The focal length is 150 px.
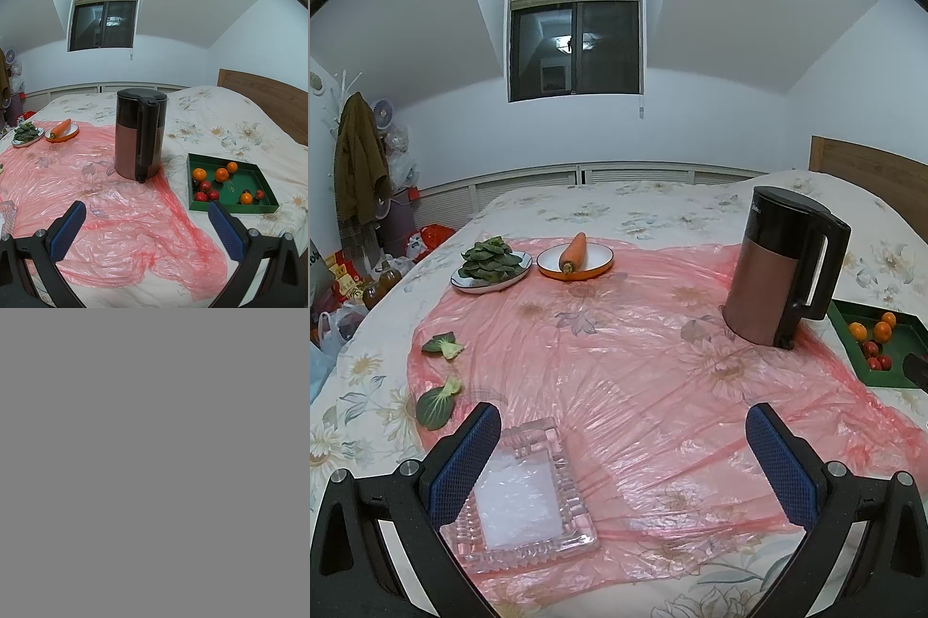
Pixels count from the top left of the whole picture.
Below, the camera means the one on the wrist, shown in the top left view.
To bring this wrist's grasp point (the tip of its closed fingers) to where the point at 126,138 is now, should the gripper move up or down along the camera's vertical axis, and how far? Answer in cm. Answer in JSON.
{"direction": "up", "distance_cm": 7.9}

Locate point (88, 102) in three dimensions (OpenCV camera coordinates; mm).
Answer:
(-543, -440, 1083)

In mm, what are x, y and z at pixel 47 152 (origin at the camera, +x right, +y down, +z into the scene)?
(-398, -10, 446)

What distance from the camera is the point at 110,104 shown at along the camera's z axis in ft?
3.400

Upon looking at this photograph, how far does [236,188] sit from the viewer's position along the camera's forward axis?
40.1 cm

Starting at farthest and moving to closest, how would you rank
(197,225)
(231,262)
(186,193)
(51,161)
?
(51,161) → (186,193) → (197,225) → (231,262)

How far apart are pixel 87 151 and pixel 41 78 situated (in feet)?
6.665

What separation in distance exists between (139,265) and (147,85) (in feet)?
6.912

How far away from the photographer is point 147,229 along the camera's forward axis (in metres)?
0.254

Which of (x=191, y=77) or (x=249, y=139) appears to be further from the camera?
(x=191, y=77)

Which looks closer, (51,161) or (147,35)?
(51,161)

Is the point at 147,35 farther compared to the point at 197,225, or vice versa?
the point at 147,35

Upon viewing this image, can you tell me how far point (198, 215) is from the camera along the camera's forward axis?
31.1cm

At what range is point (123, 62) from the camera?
167.9cm

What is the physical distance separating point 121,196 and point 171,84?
6.626 feet

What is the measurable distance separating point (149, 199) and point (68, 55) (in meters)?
2.175

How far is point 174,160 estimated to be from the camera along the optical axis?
1.635 ft

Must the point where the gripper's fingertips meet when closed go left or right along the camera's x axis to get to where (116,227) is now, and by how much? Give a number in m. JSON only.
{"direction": "left", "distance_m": 0.066}

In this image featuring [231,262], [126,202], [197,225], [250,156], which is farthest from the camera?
[250,156]

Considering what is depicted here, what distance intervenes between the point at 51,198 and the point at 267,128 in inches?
40.61

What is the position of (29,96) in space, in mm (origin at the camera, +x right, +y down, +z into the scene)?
(-1910, -933, 1508)

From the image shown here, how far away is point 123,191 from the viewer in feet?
1.155

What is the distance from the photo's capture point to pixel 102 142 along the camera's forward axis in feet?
1.762

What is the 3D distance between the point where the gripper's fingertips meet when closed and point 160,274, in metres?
0.158

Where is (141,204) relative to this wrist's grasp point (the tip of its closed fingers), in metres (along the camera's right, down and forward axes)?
(-0.022, 0.074, 0.190)

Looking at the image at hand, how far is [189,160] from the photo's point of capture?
0.460 meters

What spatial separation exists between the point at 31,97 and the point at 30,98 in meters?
0.039
